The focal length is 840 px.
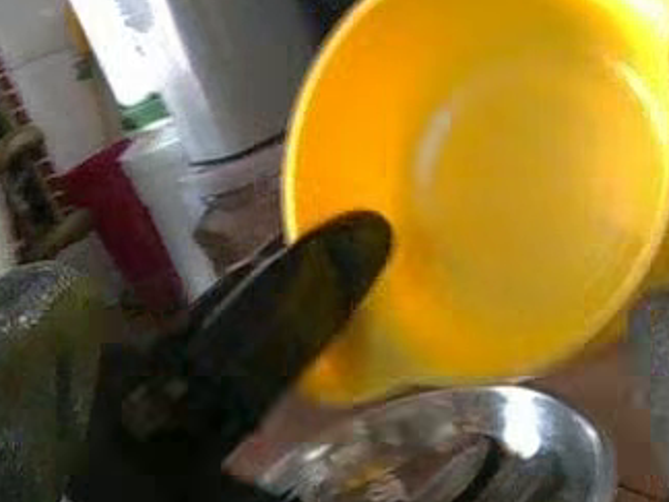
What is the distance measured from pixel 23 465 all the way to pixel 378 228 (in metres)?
0.175

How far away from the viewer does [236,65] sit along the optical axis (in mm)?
548

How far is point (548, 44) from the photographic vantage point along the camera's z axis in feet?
0.737

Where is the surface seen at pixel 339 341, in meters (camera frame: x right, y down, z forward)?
(0.001, 0.027, 0.248)

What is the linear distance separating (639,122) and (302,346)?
10.5 centimetres

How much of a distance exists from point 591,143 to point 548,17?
0.035m

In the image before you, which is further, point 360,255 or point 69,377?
point 360,255

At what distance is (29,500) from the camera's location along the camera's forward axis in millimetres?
78

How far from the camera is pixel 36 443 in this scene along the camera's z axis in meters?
0.080

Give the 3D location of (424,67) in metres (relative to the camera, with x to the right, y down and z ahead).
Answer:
(0.026, -0.054, 0.243)

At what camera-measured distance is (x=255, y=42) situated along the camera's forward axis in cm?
55.3

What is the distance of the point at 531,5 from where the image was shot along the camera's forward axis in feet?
0.721

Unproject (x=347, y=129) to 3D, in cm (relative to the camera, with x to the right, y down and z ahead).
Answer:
(0.3, -3.6, 24.9)

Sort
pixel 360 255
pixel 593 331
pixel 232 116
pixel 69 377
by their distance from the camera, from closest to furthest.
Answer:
1. pixel 69 377
2. pixel 593 331
3. pixel 360 255
4. pixel 232 116

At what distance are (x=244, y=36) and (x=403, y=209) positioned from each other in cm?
33.4

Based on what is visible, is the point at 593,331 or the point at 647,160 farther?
the point at 647,160

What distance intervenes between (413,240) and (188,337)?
3.13 inches

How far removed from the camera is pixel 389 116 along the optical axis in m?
0.249

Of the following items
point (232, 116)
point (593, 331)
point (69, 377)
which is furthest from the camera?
point (232, 116)

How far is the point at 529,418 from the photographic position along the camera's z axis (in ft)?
1.166

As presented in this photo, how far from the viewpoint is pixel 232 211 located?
547 mm

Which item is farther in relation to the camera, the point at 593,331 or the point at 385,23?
the point at 385,23

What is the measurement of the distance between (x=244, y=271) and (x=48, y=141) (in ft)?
2.495
